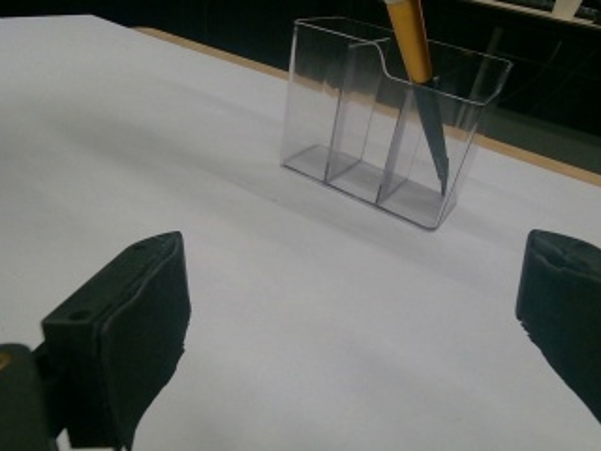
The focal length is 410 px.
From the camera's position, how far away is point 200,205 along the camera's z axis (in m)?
0.257

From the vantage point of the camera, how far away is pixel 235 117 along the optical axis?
0.384 metres

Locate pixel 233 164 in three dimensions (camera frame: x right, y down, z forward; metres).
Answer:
(-0.049, -0.046, 0.308)

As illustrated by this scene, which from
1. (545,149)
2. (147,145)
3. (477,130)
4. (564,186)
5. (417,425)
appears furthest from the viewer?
(545,149)

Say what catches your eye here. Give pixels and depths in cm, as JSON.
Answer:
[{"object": "holder", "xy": [342, 113], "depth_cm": 26.1}]

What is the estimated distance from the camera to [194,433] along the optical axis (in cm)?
14.2

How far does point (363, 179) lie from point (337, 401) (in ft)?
0.518

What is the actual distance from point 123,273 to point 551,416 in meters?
0.178

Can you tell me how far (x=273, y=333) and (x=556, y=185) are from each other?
31.1 cm

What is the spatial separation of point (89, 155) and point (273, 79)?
0.890 ft

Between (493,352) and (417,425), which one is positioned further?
(493,352)

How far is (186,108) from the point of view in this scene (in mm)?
386

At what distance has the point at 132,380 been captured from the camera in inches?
2.73

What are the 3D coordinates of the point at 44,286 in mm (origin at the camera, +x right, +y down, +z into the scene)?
(-115, 27, 187)

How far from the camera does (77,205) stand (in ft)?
0.786

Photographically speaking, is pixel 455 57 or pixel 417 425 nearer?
pixel 417 425

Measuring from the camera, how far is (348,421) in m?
0.153

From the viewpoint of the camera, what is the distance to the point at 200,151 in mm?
317
